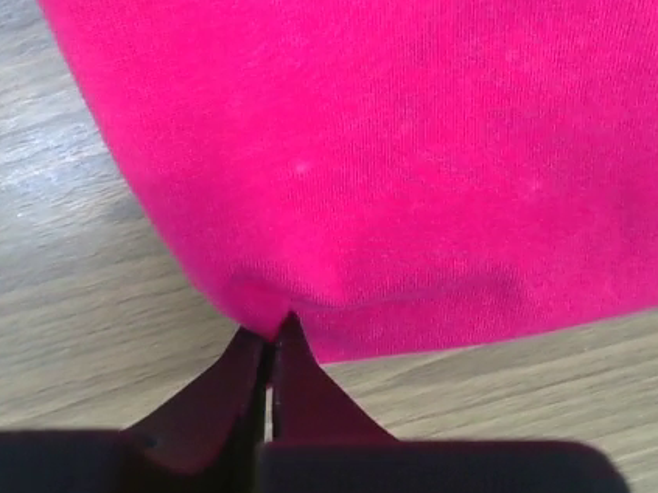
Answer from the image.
From the surface at (364, 344), how far is the surface at (385, 304)? In inches, please.
=> 0.5 in.
Find the distance between the surface at (255, 416) and the camera. In inches, please.
=> 3.3 in.
Can you tell me which is farther away, the surface at (41, 2) or the surface at (385, 304)?
=> The surface at (385, 304).
Compute the depth of the surface at (532, 375) in camera coordinates. In inches, please.
=> 6.9 in.
Please tell me the depth of the surface at (25, 165) as seen from the camera. In inches, please.
=> 4.8 in.
Is the camera more than 3 in away from the surface at (364, 344)? (yes/no)
=> Yes.
